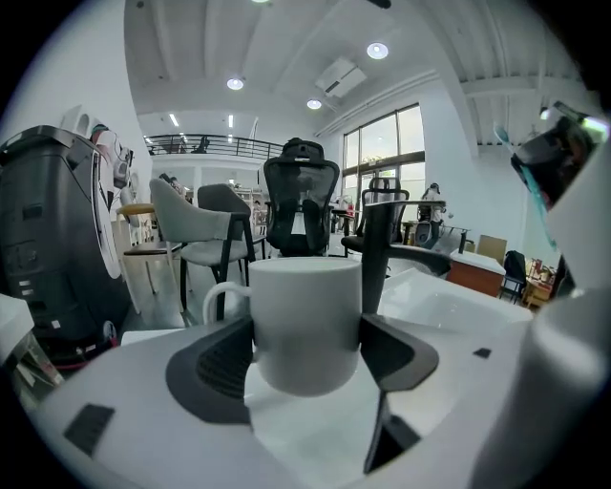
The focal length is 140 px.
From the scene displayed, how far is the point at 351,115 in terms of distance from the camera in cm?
401.4

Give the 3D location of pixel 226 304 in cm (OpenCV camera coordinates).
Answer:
(-56.5, 41.7, 90.7)

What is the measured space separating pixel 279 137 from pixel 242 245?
6.24 m

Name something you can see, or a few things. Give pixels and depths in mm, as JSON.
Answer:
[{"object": "mug", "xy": [305, 320], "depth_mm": 77}, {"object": "faucet", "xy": [378, 251], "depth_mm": 187}]

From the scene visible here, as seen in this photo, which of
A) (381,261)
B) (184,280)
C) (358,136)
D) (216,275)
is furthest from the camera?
(358,136)

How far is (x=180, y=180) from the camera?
13.118 ft

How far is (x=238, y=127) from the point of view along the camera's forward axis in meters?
4.43

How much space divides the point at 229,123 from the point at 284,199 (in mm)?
6161

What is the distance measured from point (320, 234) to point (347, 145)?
5928mm

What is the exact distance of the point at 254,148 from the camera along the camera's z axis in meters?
4.82

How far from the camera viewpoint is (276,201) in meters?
1.02

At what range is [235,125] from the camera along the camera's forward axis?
435.3 centimetres

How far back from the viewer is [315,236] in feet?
3.48

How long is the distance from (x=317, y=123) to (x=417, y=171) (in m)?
4.54

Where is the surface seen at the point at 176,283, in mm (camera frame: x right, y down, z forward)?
(-802, 233, 696)

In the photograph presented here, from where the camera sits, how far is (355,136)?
184.32 inches

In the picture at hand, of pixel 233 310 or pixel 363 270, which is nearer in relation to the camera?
pixel 363 270

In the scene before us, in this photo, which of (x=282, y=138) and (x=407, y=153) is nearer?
(x=407, y=153)
